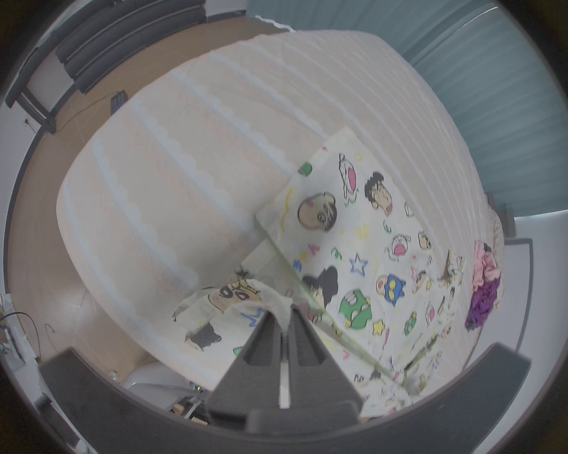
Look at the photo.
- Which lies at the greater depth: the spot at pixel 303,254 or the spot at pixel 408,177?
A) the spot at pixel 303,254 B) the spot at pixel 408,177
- B
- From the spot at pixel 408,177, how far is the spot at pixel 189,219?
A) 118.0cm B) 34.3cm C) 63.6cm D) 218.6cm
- B
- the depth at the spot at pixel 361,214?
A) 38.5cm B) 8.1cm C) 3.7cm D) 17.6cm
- D
